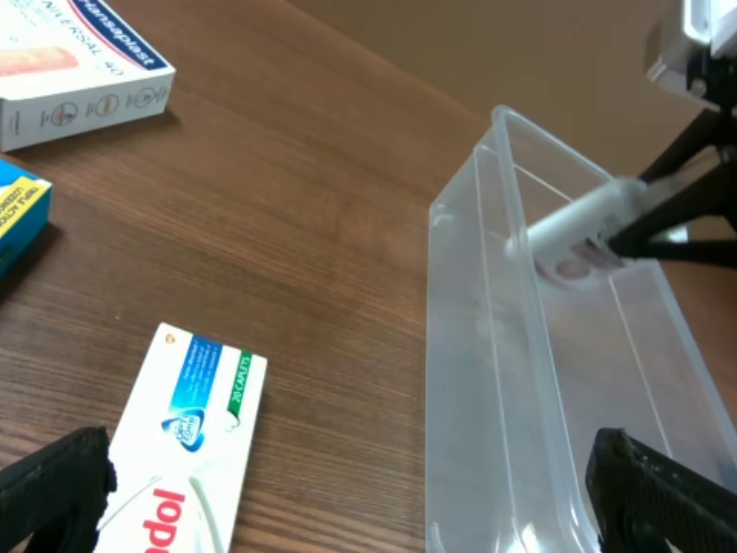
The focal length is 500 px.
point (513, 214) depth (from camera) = 27.8 cm.
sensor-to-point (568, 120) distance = 62.8 cm.
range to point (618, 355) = 33.1 cm.
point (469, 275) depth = 30.6 cm.
